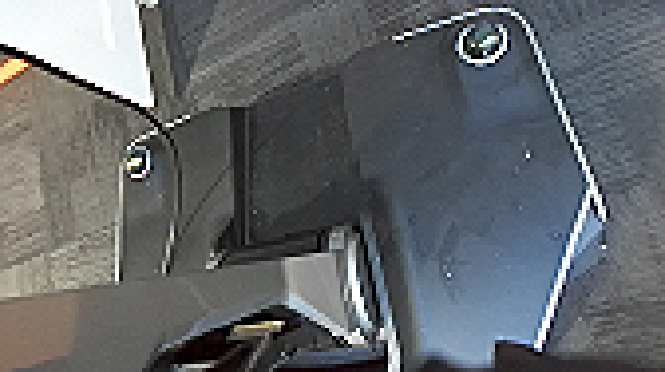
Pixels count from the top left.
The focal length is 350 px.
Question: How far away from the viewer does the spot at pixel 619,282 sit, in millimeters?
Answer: 470 millimeters.

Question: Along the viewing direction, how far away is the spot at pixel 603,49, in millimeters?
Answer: About 509 millimeters.

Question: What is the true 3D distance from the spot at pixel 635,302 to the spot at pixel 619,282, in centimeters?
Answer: They're about 2.9 centimeters apart.

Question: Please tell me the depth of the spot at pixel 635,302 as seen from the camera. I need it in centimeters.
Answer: It's about 46.1 centimeters away.

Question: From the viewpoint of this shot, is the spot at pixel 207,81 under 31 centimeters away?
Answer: No.

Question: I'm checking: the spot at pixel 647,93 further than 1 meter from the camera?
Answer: No.

